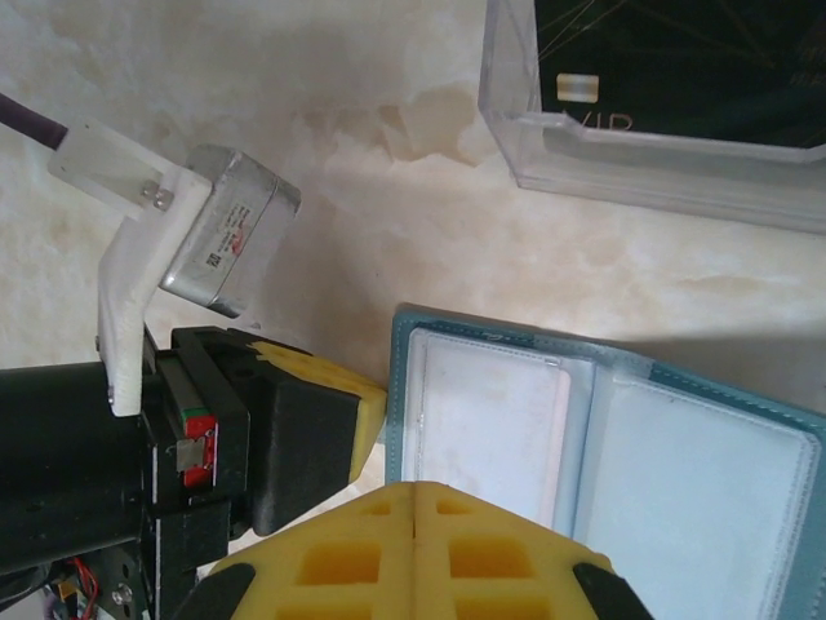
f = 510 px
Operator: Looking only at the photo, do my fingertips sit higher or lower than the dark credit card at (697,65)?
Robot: The fingertips are lower in the photo.
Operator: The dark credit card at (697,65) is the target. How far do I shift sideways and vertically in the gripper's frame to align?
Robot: It's 6.6 cm right and 7.4 cm up.
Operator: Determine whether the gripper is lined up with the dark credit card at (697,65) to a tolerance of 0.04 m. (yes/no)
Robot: no
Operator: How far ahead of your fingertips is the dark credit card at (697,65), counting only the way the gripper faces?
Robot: 6.2 cm from the fingertips.
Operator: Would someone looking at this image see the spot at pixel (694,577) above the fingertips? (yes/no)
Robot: No.
